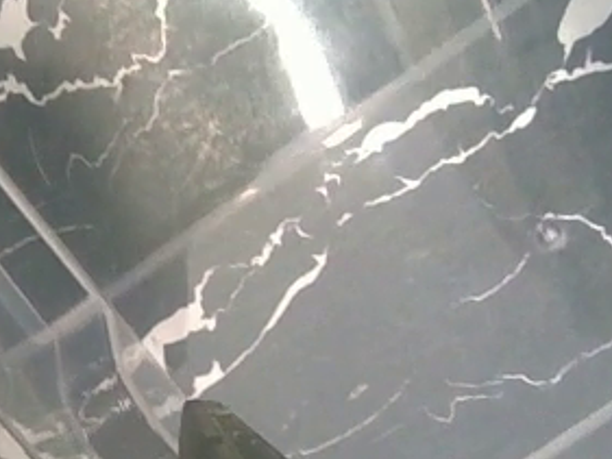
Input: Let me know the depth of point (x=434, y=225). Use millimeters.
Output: 194 mm
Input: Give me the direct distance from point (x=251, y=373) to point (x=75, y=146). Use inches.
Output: 2.3 in
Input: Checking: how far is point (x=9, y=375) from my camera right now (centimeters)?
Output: 17.5 cm
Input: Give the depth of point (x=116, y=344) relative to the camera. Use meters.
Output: 0.180 m
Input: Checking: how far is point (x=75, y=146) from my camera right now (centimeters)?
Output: 16.8 cm
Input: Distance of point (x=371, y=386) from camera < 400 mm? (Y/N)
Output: Y
